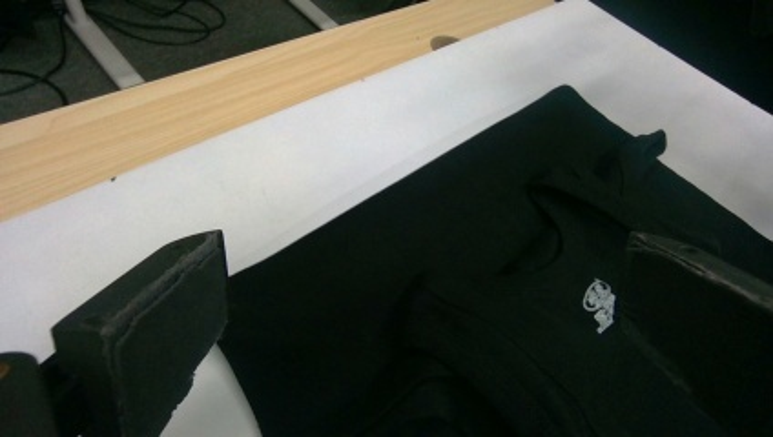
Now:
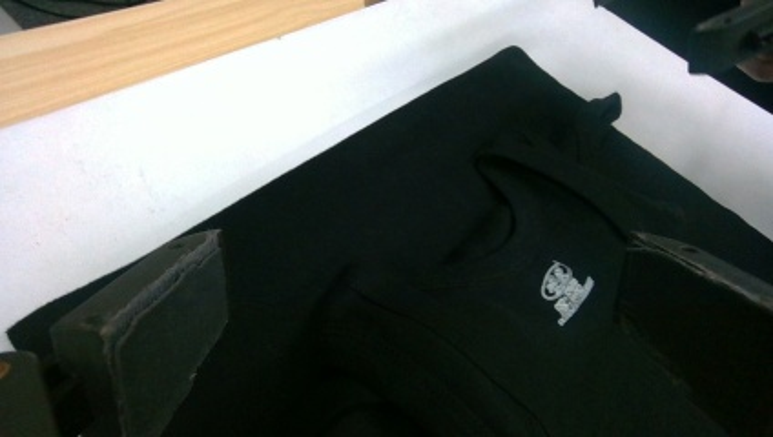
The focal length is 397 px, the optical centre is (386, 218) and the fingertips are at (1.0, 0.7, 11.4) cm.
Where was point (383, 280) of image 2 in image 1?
[451, 285]
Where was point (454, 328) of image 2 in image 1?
[509, 326]
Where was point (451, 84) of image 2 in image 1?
[509, 121]
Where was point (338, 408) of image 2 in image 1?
[417, 379]
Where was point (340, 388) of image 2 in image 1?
[418, 365]
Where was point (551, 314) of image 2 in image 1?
[591, 322]
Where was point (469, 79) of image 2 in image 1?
[524, 116]
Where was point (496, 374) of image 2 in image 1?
[542, 365]
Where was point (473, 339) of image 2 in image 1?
[523, 336]
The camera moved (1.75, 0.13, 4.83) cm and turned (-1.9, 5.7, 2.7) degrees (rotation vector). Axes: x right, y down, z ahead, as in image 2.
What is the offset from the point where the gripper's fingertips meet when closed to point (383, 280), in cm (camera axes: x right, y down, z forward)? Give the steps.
In image 1: (451, 285)
Lens distortion: small
Without the rotation = (451, 285) rotated by (1.9, -5.7, -2.7) degrees = (413, 269)
Parallax in x = 413 - 383 = 30 px
Pixels from centre = 413 - 386 = 27 px
Depth = (focal length × move right - pixels from centre × move ahead) / parallax = (397 × 1.75 - 27 × 4.83) / 30 = (694.75 - 130.41) / 30 = 564.34 / 30 = 18.8 cm
Right of the camera = (x - centre x) × depth / focal length = (383 - 386) × 18.8 / 397 = -0.1 cm
Down from the camera = (y - centre y) × depth / focal length = (280 - 218) × 18.8 / 397 = 2.9 cm
From the fingertips = (right, down, depth) - fingertips = (-0.1, 2.9, 18.8) - (1.0, 0.7, 11.4) = (-1.1, 2.2, 7.4) cm
Between the fingers? no
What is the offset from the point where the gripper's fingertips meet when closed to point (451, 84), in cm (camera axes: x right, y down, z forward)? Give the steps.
In image 1: (509, 121)
Lens distortion: small
Without the rotation = (509, 121) rotated by (1.9, -5.7, -2.7) degrees = (463, 105)
Parallax in y = 105 - 84 = 21 px
Pixels from centre = 105 - 218 = -113 px
Depth = (focal length × move down - pixels from centre × move ahead) / parallax = (397 × 0.13 - (-113) × 4.83) / 21 = (51.61 - (-545.79)) / 21 = 597.4 / 21 = 28.4 cm
Right of the camera = (x - centre x) × depth / focal length = (451 - 386) × 28.4 / 397 = 4.6 cm
Down from the camera = (y - centre y) × depth / focal length = (84 - 218) × 28.4 / 397 = -9.6 cm
From the fingertips = (right, down, depth) - fingertips = (4.6, -9.6, 28.4) - (1.0, 0.7, 11.4) = (3.6, -10.3, 17.0) cm
Between the fingers? no
